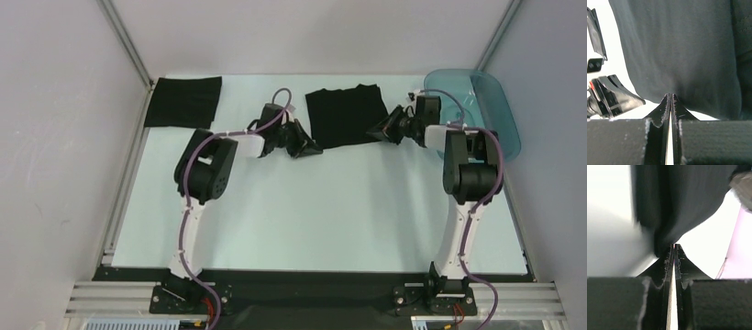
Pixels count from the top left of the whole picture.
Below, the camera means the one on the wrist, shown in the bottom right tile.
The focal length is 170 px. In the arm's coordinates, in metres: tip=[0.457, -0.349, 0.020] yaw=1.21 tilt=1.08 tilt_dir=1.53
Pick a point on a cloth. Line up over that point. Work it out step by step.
Cloth: pixel (691, 178)
Going straight down, the gripper lands at: (667, 243)
Error right in the image: about 0.030 m
Error up in the image: about 0.051 m
Image right, in the arm's axes = (cos(yaw), sin(yaw)) = (cos(1.21), sin(1.21)) = (0.353, 0.936)
Image up, in the arm's axes = (-sin(yaw), cos(yaw)) = (-0.936, 0.353)
Move = error right * image right + error up * image up = 0.030 * (0.353, 0.936) + 0.051 * (-0.936, 0.353) = (-0.037, 0.046) m
Target = tip + move = (0.457, -0.349) + (-0.037, 0.046) = (0.420, -0.303) m
Length of the move = sqrt((-0.037)^2 + 0.046^2) = 0.059 m
Lined up already (within 0.02 m)? 0.059 >= 0.02, so no
